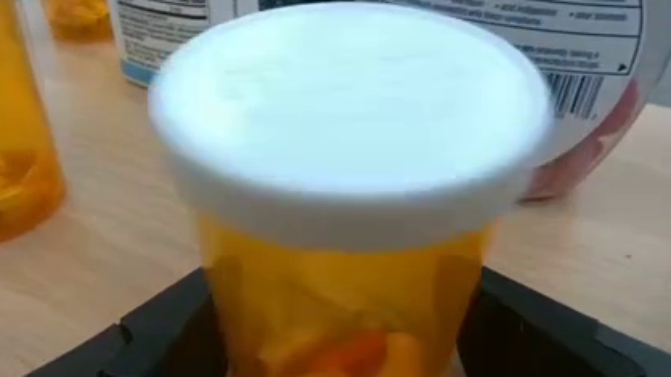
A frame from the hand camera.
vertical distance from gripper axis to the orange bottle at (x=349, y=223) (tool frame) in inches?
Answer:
up 1.4
